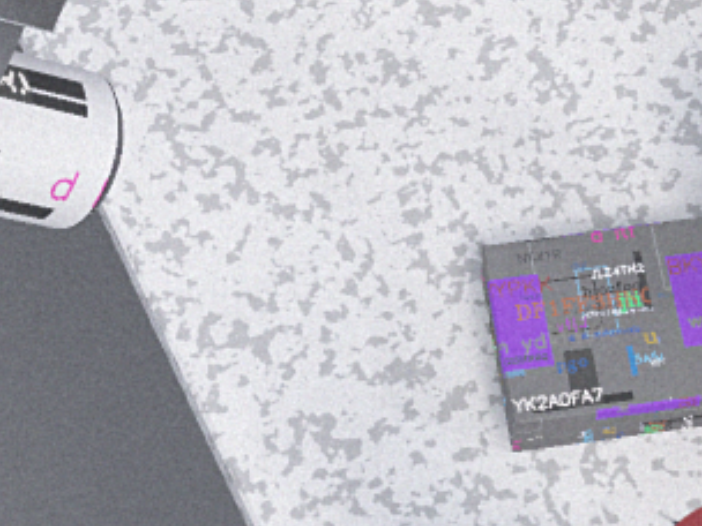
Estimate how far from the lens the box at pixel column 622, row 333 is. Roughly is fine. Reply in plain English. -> Somewhere near 84 centimetres.
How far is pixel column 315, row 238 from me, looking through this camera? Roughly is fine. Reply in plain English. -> Its depth is about 89 centimetres.
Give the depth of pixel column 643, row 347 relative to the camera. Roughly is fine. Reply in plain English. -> Its depth is about 84 centimetres.
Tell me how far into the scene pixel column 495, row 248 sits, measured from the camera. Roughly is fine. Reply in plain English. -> 86 centimetres from the camera.
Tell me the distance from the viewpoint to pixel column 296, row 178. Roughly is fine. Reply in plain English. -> About 91 centimetres.
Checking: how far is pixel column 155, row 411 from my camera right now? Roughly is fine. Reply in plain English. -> 171 centimetres from the camera.
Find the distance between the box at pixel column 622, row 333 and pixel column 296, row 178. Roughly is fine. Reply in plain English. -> 14 centimetres
